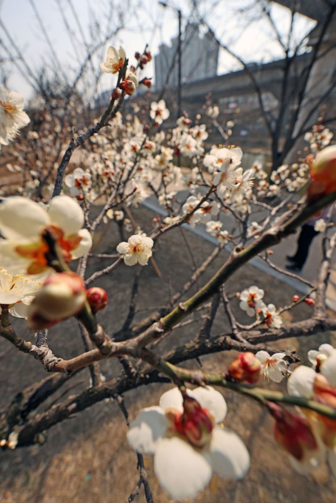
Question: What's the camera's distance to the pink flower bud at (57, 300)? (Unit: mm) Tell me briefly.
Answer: Roughly 42 mm.

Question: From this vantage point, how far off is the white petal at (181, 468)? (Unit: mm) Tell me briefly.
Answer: Roughly 53 mm.

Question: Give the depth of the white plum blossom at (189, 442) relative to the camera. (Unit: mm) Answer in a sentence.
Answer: I'd estimate 57 mm.

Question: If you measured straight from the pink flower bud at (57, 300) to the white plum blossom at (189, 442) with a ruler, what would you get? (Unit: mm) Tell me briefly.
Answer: About 40 mm, straight-line.

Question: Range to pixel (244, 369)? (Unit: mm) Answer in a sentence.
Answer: I'd say 60 mm.

